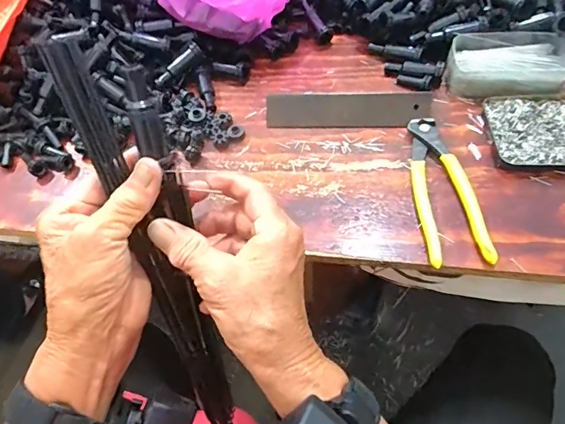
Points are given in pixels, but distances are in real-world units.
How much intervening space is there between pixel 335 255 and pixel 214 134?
19.1cm

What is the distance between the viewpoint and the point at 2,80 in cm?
50.8

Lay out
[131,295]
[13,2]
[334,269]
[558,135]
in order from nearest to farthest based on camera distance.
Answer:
[131,295]
[558,135]
[13,2]
[334,269]

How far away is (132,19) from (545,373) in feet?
2.13

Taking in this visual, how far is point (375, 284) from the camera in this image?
1.03 m

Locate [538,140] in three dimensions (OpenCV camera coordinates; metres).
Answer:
(0.255, -0.071, 0.433)

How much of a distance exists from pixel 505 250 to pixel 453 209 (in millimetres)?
58

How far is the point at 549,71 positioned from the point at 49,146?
0.54 metres

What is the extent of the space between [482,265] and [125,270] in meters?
0.29

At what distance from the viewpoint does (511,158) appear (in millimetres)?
422

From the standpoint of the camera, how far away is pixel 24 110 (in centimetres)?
49.8

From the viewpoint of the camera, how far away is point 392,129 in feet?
1.53

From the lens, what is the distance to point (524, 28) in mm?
476

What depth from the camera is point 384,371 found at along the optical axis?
1.00 metres

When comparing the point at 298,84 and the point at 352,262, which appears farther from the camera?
the point at 298,84

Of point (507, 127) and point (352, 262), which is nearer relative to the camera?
point (352, 262)

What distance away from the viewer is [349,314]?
1.06m

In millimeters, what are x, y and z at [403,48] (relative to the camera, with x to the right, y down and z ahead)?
(142, -193, 509)

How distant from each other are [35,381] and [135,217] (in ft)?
0.36

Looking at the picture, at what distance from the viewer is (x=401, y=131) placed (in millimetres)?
462

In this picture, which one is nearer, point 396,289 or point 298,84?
point 298,84

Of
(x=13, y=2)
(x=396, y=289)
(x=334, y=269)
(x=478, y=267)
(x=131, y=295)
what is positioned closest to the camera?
(x=131, y=295)

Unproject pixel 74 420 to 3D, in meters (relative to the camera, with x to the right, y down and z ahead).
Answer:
(-0.119, 0.119, 0.246)
